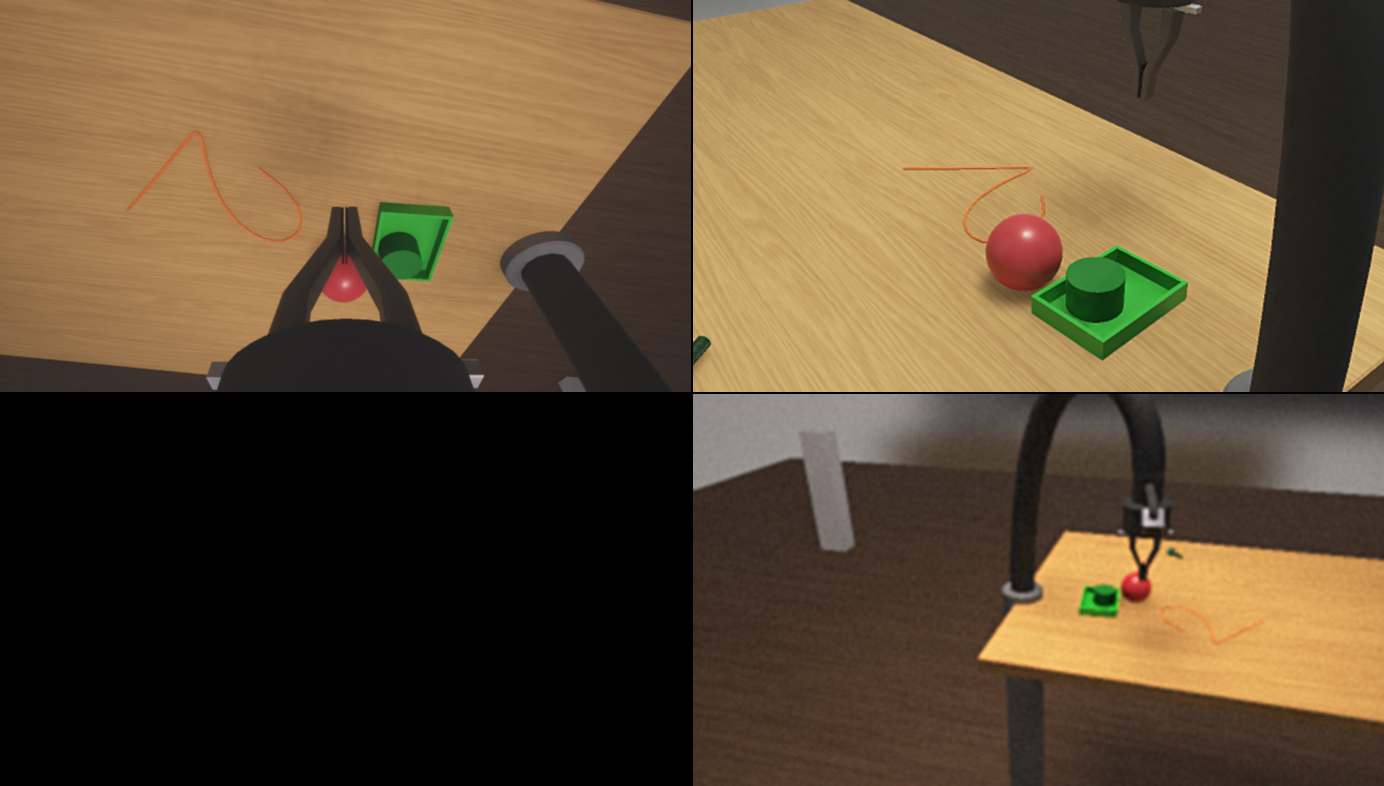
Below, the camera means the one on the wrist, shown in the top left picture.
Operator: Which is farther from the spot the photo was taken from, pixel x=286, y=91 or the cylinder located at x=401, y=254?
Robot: cylinder located at x=401, y=254
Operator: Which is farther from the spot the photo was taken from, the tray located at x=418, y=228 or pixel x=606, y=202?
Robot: pixel x=606, y=202
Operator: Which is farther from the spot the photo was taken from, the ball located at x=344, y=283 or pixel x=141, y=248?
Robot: pixel x=141, y=248
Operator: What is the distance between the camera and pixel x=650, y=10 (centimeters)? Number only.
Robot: 98.8
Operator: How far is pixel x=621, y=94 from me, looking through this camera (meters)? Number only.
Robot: 0.258
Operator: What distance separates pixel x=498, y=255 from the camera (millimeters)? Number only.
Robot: 374
